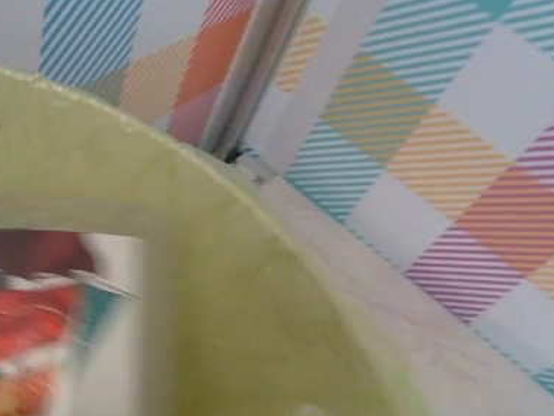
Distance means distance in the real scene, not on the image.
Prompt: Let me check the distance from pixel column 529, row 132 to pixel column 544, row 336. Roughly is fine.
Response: 9 inches

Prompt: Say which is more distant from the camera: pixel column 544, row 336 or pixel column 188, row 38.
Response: pixel column 544, row 336

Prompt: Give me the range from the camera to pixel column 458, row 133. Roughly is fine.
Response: 22 inches

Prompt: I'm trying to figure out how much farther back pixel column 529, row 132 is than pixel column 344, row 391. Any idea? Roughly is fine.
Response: 14 inches

